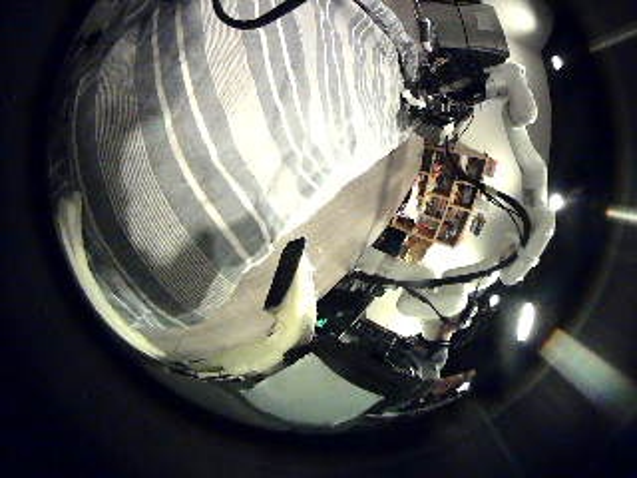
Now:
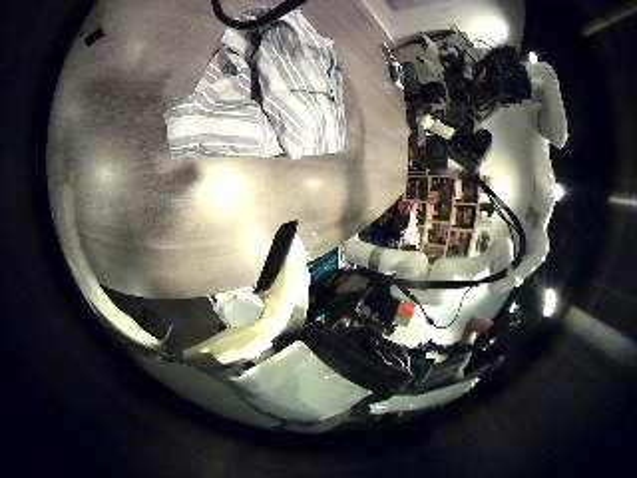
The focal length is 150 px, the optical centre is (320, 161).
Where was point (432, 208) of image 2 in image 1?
[434, 181]
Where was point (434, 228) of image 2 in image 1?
[433, 201]
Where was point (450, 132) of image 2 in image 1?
moved
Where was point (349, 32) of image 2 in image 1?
out of view
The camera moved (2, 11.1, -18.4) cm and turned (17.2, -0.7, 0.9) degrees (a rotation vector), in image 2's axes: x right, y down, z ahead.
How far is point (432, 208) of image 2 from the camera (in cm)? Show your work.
Match in image 1: (434, 181)
Lens distortion: too large to triangulate
Depth ≈ 188.1 cm
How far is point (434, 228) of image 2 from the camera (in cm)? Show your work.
Match in image 1: (433, 201)
Lens distortion: too large to triangulate
Depth ≈ 186.1 cm
